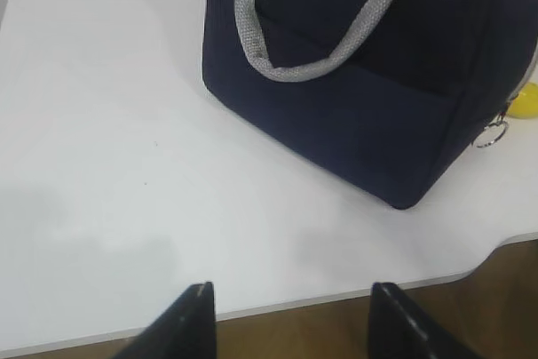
Could the gripper sweep through the whole left half of the photo and hit the banana @ (535, 101)?
(a) yes
(b) no
-> (b) no
Suppose the grey webbing handle @ (251, 35) is dragged straight away from the banana @ (535, 101). Which way does it move in the camera's view, left or right?
(a) right
(b) left
-> (b) left
To slip past the lunch bag @ (377, 89) without contact, should the gripper travel along the left or right part of the frame?
(a) left
(b) right
-> (a) left
If the photo is rotated 90 degrees clockwise, which ends up farther left: the grey webbing handle @ (251, 35) or the banana @ (535, 101)?
(a) the banana
(b) the grey webbing handle
-> (a) the banana
